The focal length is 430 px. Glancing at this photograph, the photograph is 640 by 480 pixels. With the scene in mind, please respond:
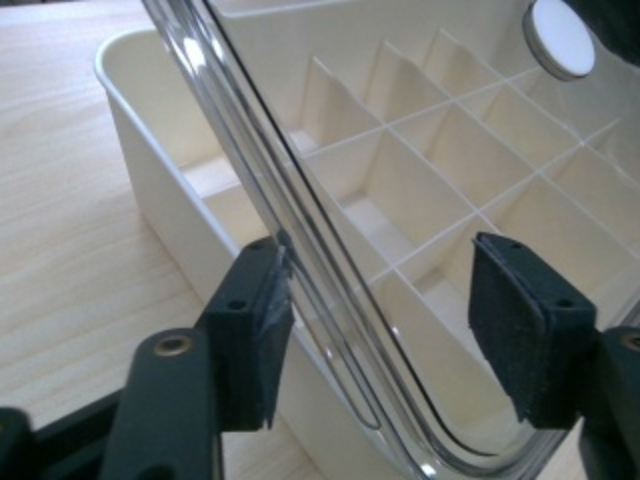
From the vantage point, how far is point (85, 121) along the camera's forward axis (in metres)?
0.243

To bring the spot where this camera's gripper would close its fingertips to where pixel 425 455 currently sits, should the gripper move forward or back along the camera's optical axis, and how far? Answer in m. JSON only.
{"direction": "back", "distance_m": 0.032}

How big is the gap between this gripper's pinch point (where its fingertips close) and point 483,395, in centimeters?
8.2

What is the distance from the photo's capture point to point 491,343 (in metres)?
0.092

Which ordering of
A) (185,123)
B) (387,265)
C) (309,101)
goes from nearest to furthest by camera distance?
(387,265) → (185,123) → (309,101)

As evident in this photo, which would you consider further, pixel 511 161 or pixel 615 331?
pixel 511 161

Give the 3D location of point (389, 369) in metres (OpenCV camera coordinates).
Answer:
(0.014, 0.025, 0.085)

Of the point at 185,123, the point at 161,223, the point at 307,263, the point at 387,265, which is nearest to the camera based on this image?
the point at 307,263

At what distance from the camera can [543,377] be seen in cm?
7.1

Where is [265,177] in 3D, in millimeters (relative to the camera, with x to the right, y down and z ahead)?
(-12, -13, 93)

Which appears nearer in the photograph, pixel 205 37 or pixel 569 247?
pixel 205 37

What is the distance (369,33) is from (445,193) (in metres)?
0.118

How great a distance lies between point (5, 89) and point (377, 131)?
20.6 centimetres

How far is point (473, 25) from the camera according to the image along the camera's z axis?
1.021 ft

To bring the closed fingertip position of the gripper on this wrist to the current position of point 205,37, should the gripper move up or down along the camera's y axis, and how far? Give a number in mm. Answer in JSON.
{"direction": "up", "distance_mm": 51}

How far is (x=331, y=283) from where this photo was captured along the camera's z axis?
0.090 m

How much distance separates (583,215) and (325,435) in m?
0.177

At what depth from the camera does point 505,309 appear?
84 millimetres

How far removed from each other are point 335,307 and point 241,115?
4.5 cm

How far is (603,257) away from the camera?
0.719 ft

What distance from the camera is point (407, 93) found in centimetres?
26.7

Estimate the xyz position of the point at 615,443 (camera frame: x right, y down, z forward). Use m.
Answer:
(0.043, 0.030, 0.061)

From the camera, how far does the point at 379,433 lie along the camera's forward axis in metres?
0.085

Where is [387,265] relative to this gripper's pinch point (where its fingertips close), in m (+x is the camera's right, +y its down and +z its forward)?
(0.011, 0.003, 0.058)

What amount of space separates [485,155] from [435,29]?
0.368ft

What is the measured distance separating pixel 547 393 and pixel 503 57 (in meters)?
0.308

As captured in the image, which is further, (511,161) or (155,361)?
(511,161)
